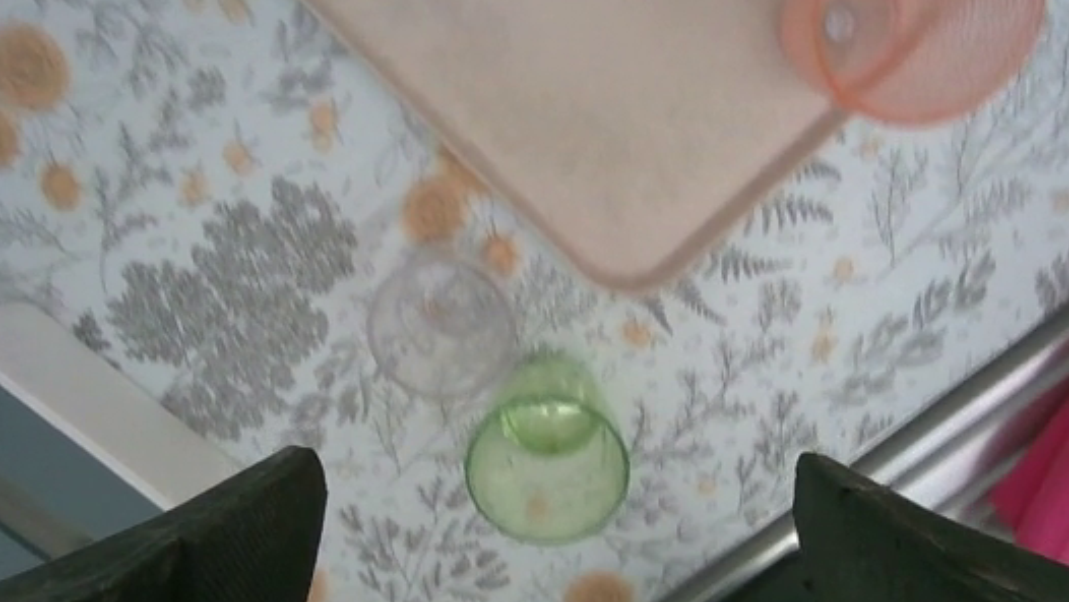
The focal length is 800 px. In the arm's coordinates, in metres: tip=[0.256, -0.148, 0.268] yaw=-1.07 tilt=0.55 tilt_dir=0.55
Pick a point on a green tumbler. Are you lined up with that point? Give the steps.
Green tumbler: at (547, 468)
Spot straight below the gripper: (576, 238)
Offset right in the image ~ -0.015 m
Offset up in the image ~ -0.124 m
Image right, in the arm's axes = (cos(yaw), sin(yaw)) = (cos(-1.07), sin(-1.07)) = (0.480, -0.877)
Image up, in the arm's axes = (-sin(yaw), cos(yaw)) = (0.877, 0.480)
Move = offset right * image right + offset up * image up = -0.015 * (0.480, -0.877) + (-0.124) * (0.877, 0.480) = (-0.116, -0.046) m
Target = tip + move = (0.256, -0.148) + (-0.116, -0.046) = (0.140, -0.194) m
Length of the move = sqrt((-0.116)**2 + (-0.046)**2) = 0.125 m
Lined up (within 0.02 m)? 0.125 >= 0.02, so no
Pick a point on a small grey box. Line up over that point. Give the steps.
Small grey box: at (27, 466)
Spot straight below the gripper: (576, 238)
Offset right in the image ~ -0.268 m
Offset up in the image ~ -0.102 m
Image right, in the arm's axes = (cos(yaw), sin(yaw)) = (cos(-1.07), sin(-1.07)) = (0.480, -0.877)
Image up, in the arm's axes = (-sin(yaw), cos(yaw)) = (0.877, 0.480)
Move = offset right * image right + offset up * image up = -0.268 * (0.480, -0.877) + (-0.102) * (0.877, 0.480) = (-0.218, 0.186) m
Target = tip + move = (0.256, -0.148) + (-0.218, 0.186) = (0.038, 0.038) m
Length of the move = sqrt((-0.218)**2 + 0.186**2) = 0.287 m
Lined up before the move (within 0.02 m)? 0.287 >= 0.02, so no
